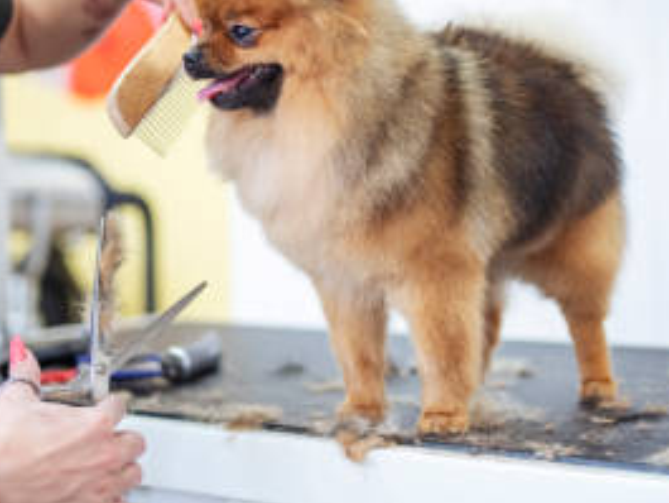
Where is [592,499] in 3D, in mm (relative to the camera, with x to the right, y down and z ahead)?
(178, 171, 867)

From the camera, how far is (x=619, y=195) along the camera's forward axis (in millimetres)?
1128

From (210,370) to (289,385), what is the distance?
129 mm

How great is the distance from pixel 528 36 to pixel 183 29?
0.33 m

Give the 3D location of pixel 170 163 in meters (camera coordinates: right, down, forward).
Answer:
(-0.45, -0.24, 3.28)

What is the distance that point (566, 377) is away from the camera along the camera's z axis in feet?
4.25

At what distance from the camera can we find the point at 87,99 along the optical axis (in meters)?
3.40

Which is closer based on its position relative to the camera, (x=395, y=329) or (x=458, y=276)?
(x=458, y=276)

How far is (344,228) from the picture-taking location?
0.98 meters

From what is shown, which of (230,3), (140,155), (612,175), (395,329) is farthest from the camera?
(140,155)

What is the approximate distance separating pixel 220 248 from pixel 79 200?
1.36 feet

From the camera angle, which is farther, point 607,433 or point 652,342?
point 652,342

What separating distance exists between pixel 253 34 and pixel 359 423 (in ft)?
1.08

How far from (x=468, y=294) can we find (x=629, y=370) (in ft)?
1.41

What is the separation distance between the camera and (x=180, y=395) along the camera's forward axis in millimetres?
1228

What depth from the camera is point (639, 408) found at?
3.65 feet

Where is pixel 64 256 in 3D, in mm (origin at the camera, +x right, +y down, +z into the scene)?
(-690, 13, 3080)

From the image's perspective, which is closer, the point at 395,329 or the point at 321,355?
the point at 321,355

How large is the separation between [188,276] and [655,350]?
75.4 inches

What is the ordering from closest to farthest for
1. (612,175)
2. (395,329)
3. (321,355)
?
(612,175) < (321,355) < (395,329)

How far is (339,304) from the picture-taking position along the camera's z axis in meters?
1.06

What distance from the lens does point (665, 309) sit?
1.73 m

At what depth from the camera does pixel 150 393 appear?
1.24 metres
